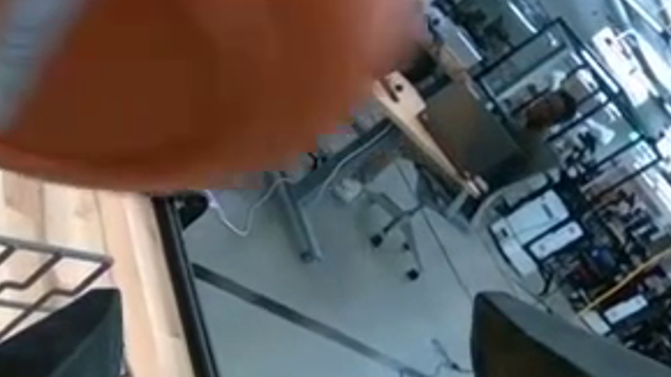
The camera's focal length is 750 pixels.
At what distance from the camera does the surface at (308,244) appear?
Approximately 11.2 feet.
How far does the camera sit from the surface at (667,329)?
Approximately 16.6 feet.
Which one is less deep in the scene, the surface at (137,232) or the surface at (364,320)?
The surface at (137,232).
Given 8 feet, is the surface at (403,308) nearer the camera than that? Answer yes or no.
No.
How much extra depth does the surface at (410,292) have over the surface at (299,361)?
Approximately 4.9 feet.
